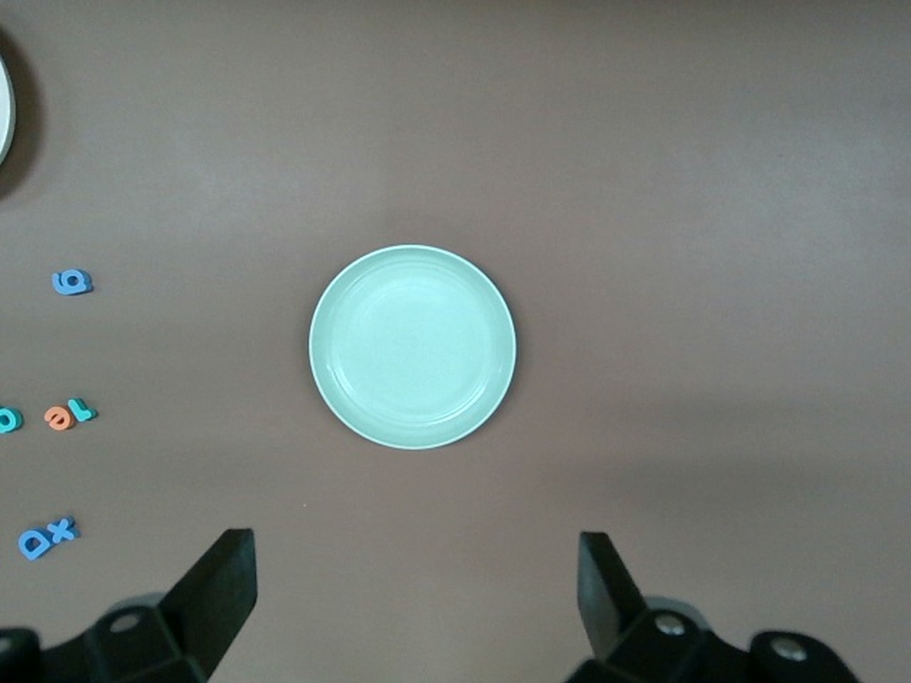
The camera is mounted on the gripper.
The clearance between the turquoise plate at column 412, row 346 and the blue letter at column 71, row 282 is 9.0 inches.
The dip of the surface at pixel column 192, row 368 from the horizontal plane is 0°.
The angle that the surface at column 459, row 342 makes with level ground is 2°.
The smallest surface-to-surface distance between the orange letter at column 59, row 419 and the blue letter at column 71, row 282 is 4.7 inches.
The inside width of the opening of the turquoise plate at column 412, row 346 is 7.4 inches.
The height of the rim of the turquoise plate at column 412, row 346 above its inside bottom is 0.7 inches.
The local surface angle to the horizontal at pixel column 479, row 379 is 22°.
